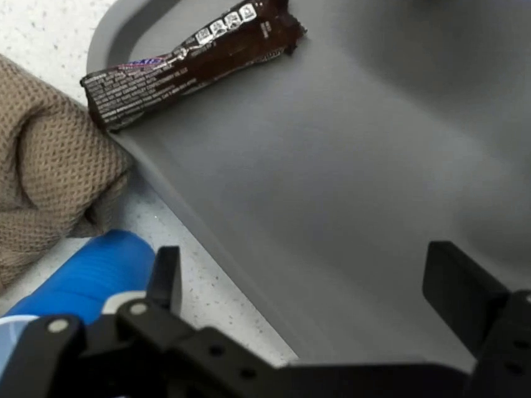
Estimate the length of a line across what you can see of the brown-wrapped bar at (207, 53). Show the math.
Physical size ≈ 12.2 cm
Edge pixels: (88, 107), (292, 15)
Size in pixels = √((292 − 88)² + (107 − 15)²) = 224 px
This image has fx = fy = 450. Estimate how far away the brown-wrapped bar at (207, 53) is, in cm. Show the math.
Distance from the camera = focal length × physical size ÷ size in pixels = 450 × 12.2 ÷ 224 = 24.5 cm
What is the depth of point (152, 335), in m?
0.10
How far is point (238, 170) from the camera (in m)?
0.29
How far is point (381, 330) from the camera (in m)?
0.34
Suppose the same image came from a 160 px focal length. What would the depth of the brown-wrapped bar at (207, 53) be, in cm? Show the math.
Distance from the camera = focal length × physical size ÷ size in pixels = 160 × 12.2 ÷ 224 = 8.7 cm
